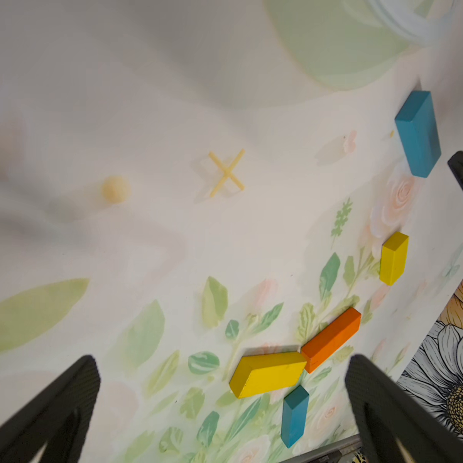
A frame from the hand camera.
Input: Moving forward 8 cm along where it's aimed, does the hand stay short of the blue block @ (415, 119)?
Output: Yes
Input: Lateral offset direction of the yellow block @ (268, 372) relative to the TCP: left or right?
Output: Right
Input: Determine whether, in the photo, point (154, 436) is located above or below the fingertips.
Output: Below
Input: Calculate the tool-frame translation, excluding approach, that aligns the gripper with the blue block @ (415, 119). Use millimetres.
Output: 162 mm to the right; 63 mm up
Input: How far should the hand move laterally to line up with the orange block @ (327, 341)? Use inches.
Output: 4.4 in to the right
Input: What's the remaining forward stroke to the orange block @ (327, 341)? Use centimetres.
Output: 13.9 cm
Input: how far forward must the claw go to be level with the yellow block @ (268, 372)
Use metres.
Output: 0.092 m
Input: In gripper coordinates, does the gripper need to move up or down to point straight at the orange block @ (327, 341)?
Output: Down
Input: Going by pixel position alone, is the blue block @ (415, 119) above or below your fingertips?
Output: Above
